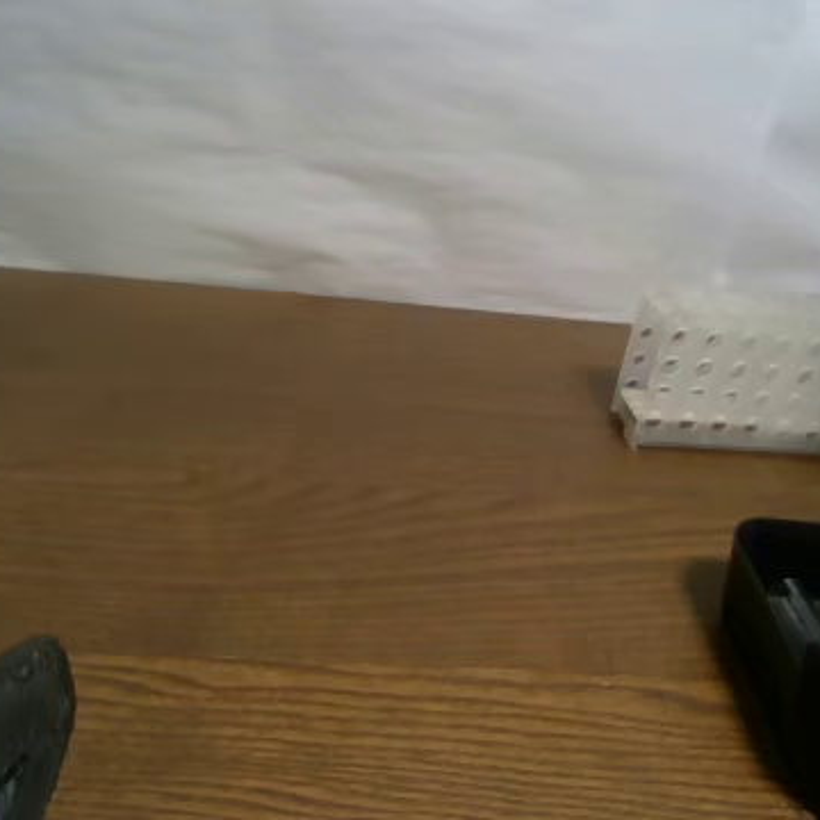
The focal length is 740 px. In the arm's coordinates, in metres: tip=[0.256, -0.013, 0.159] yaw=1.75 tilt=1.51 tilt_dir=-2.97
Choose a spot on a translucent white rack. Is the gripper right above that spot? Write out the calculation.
Translucent white rack: pixel (764, 372)
Going straight down, the gripper lands: below the image
Gap right in the image ≈ 0.212 m
Gap up in the image ≈ 0.348 m
Image right, in the arm's axes = (cos(yaw), sin(yaw)) = (cos(1.75), sin(1.75)) = (-0.178, 0.984)
Image up, in the arm's axes = (-sin(yaw), cos(yaw)) = (-0.984, -0.178)
Move = gap right × image right + gap up × image up = 0.212 × (-0.178, 0.984) + 0.348 × (-0.984, -0.178) = (-0.380, 0.147) m
Goal = tip + move = (0.256, -0.013) + (-0.380, 0.147) = (-0.124, 0.134) m
Length of the move = √((-0.380)² + 0.147²) = 0.407 m
Lined up (within 0.02 m)? 0.407 ≥ 0.02, so no
